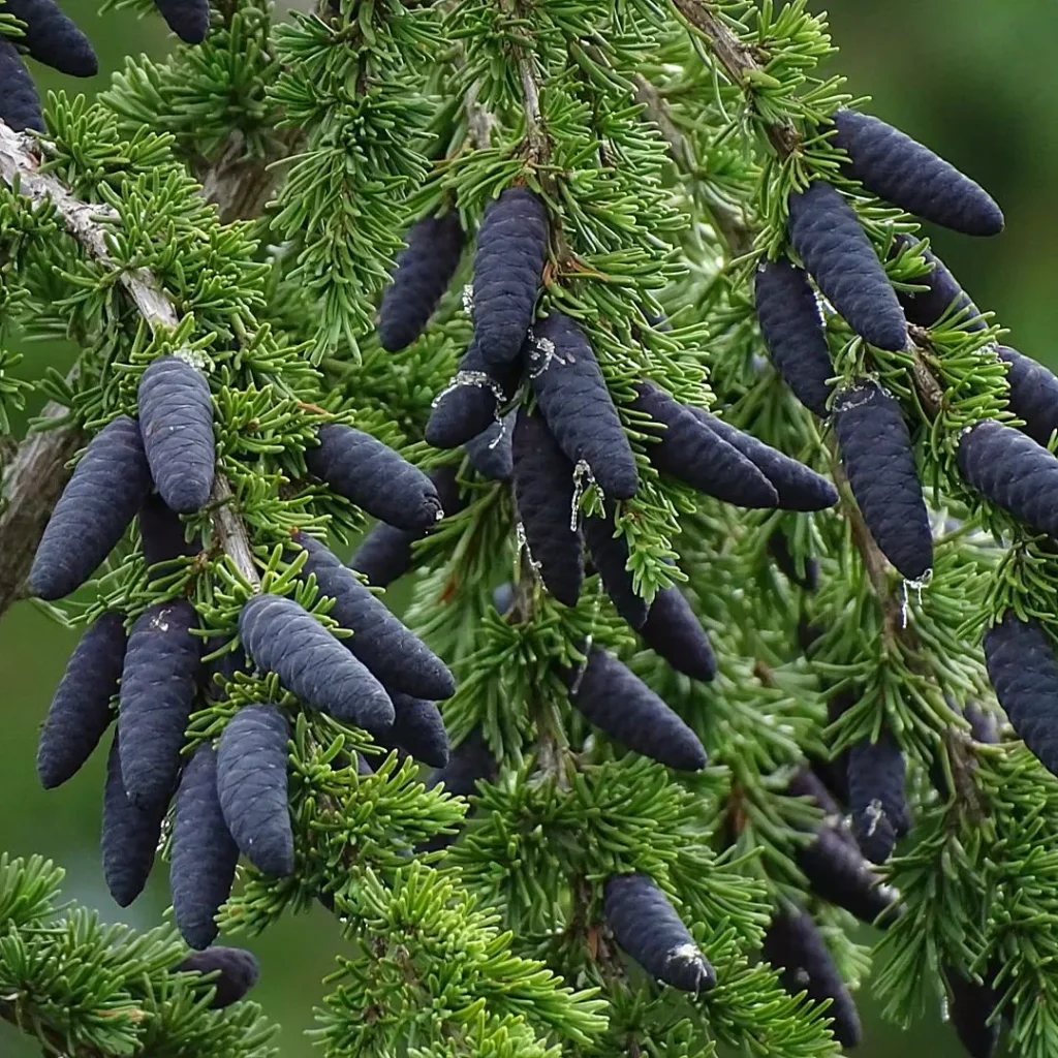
- width check, the dark purple cone near (158, 699) vs 3cm: is it wider
Yes or no?
- no
- is the immature cone near (201, 852) thinner than 3.3cm across
Yes or no?
- yes
- longest dimension the pine cone near (547, 505)
(in centimetres)
- Physically, the pine cone near (547, 505) is about 5.4cm in length.
- How long is the dark purple cone near (158, 699) at its longest point in centimetres?
- The longest side of the dark purple cone near (158, 699) is approximately 4.9cm.
- How long is the immature cone near (201, 852) in centimetres?
- The actual length of the immature cone near (201, 852) is close to 4.7cm.
- How far off is the pine cone near (547, 505) from whoever took this picture in centimetres?
- Judging by eye, the pine cone near (547, 505) is 67.3cm from the camera.
